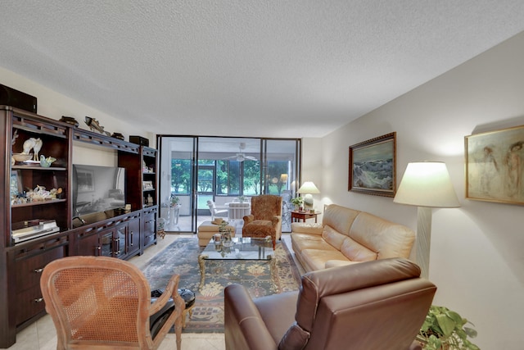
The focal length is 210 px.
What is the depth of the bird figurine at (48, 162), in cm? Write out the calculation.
Edge pixels: (39, 160), (56, 160)
Actual size ~ 17.2 cm
Apparent size = 56 - 39 = 17 px
Distance = focal length * actual size / apparent size = 210 * 17.2 / 17 = 212.5 cm
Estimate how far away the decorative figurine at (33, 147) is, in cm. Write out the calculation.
Edge pixels: (33, 137), (33, 160)
Actual size ~ 23.6 cm
Apparent size = 160 - 137 = 23 px
Distance = focal length * actual size / apparent size = 210 * 23.6 / 23 = 215.5 cm
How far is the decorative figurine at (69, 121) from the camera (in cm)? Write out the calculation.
Edge pixels: (59, 118), (78, 125)
Actual size ~ 24.3 cm
Apparent size = sqrt((78 - 59)**2 + (125 - 118)**2) = 20 px
Distance = focal length * actual size / apparent size = 210 * 24.3 / 20 = 255.2 cm
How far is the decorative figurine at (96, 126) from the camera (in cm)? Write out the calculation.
Edge pixels: (85, 116), (111, 135)
Actual size ~ 45.7 cm
Apparent size = sqrt((111 - 85)**2 + (135 - 116)**2) = 32 px
Distance = focal length * actual size / apparent size = 210 * 45.7 / 32 = 299.9 cm
